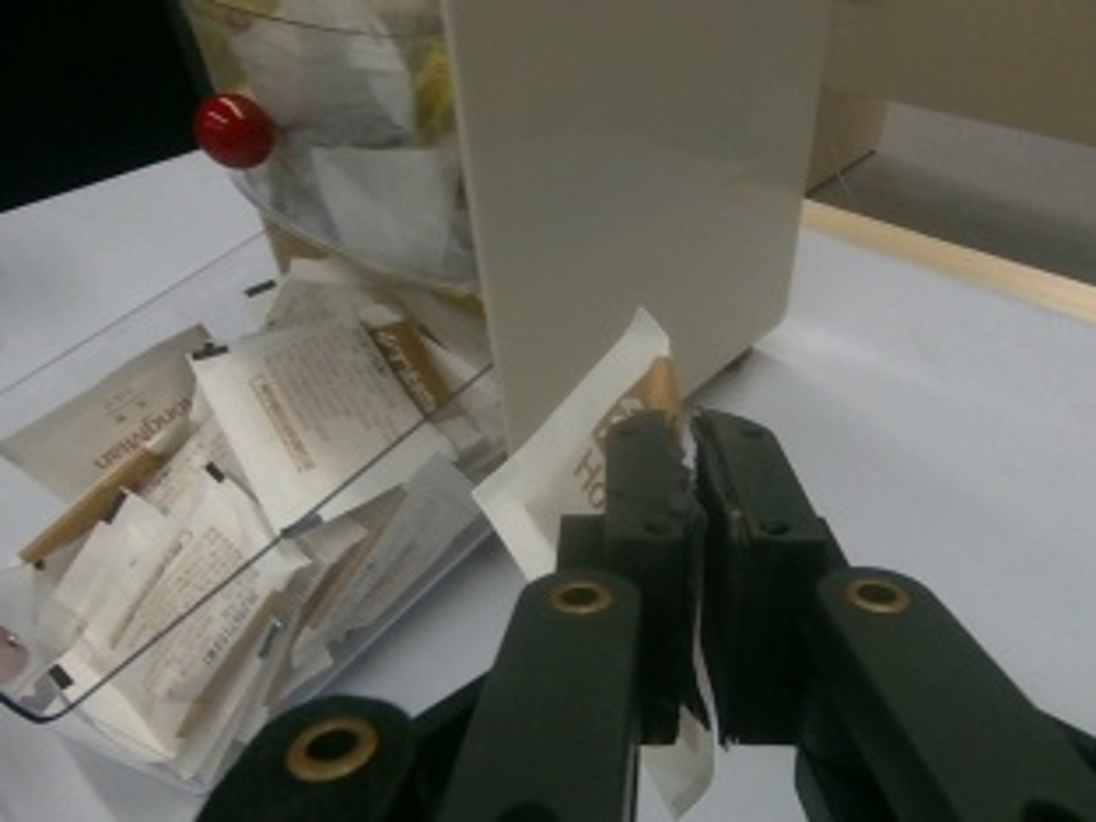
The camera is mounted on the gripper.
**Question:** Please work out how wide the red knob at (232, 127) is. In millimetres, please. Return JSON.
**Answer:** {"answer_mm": 17}

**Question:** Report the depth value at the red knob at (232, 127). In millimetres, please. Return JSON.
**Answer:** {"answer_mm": 177}

